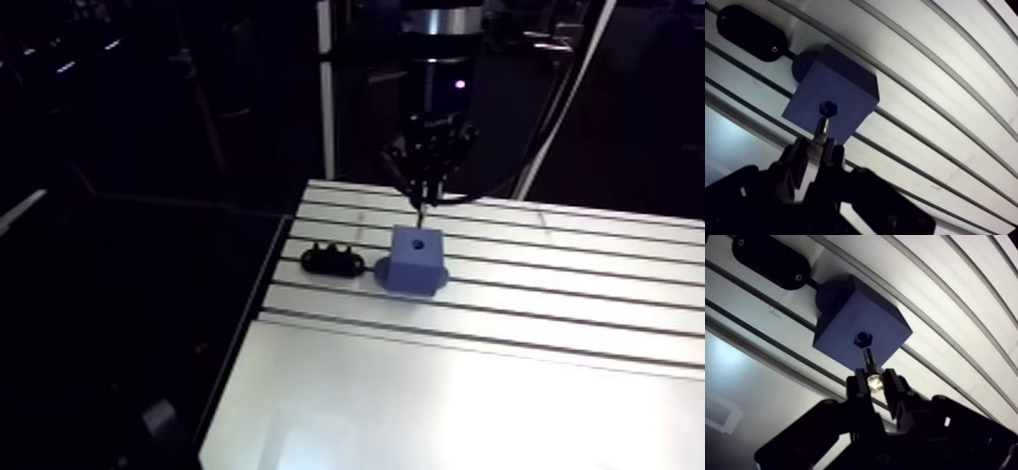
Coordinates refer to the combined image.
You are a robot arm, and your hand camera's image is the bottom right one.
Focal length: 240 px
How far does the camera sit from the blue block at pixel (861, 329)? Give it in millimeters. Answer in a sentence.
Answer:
Along the camera's viewing axis, the blue block at pixel (861, 329) is 237 millimeters out.
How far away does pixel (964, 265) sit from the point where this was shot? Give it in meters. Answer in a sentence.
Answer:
From where the picture was taken, pixel (964, 265) is about 0.278 meters away.
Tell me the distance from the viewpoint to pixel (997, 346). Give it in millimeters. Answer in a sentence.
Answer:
From where the picture was taken, pixel (997, 346) is about 357 millimeters away.
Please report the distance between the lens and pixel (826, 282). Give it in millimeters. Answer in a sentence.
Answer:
Pixel (826, 282) is at a depth of 273 millimeters.
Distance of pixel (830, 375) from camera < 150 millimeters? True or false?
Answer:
false
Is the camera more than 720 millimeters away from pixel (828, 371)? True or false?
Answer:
false
